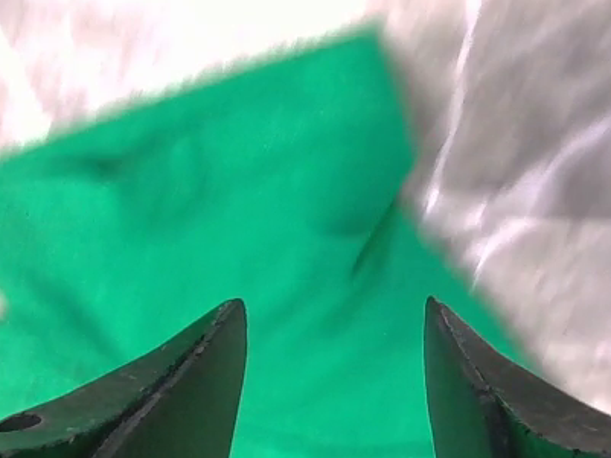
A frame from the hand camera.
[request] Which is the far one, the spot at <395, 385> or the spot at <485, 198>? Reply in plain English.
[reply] It's the spot at <395, 385>.
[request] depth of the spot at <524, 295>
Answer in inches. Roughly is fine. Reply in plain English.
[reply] The depth is 7 inches.
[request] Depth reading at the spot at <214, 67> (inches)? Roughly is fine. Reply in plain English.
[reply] Estimated at 7 inches.
